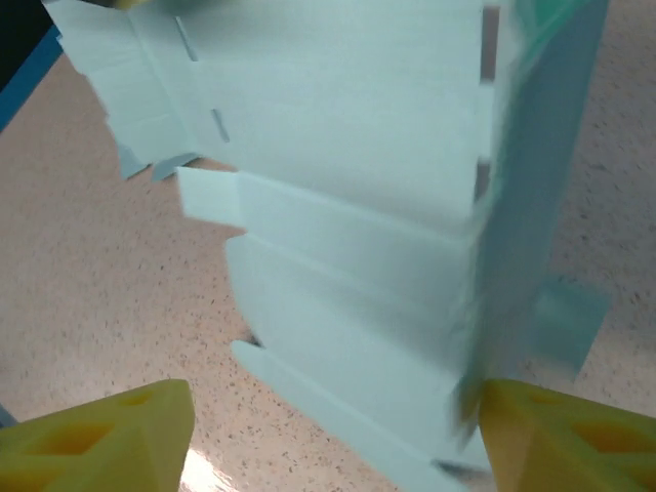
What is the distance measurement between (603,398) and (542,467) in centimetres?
24.6

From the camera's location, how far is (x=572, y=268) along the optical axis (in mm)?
291

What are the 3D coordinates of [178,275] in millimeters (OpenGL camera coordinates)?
(-146, -24, -389)

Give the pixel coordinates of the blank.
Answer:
[349,205]

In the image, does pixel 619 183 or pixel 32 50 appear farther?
pixel 32 50

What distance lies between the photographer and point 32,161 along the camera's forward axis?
1.702 ft

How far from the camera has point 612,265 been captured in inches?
11.17

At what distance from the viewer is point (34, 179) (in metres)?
0.505

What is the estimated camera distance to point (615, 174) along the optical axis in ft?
1.001

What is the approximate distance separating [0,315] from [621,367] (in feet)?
1.910

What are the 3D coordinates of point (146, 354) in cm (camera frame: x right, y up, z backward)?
(-16.9, -9.6, -36.7)

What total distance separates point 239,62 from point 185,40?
30mm

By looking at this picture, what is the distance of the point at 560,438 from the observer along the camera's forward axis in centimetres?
6.4

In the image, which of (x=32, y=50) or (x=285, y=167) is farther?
(x=32, y=50)

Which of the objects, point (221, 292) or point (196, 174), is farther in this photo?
point (221, 292)

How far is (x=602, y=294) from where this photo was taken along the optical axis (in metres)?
0.279

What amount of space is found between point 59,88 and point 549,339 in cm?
67.0

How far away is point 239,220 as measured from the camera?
0.818 feet
